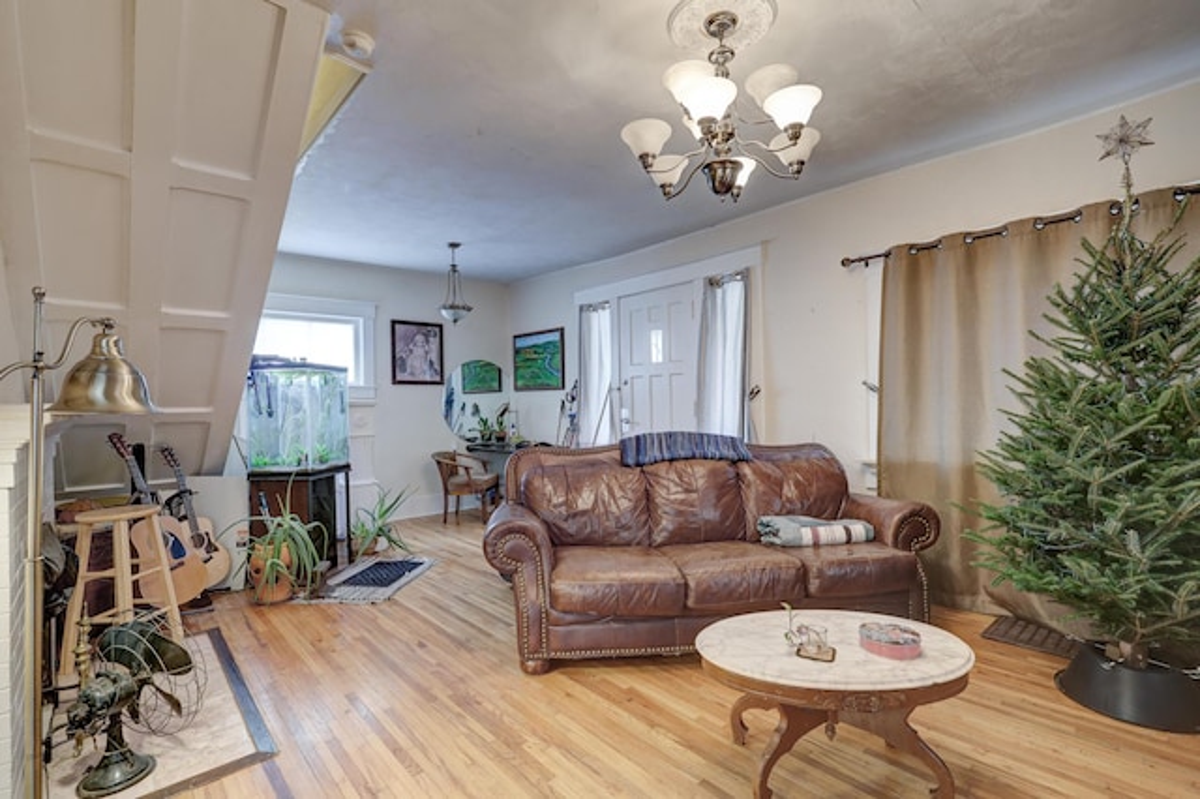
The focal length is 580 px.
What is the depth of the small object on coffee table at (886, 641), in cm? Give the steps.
Edges: (859, 638), (921, 644)
Physical size ≈ 18.2 cm
Size in pixels = √((921 − 859)² + (644 − 638)²) = 62 px
Depth = focal length × physical size / size in pixels = 580 × 18.2 / 62 = 170.3 cm
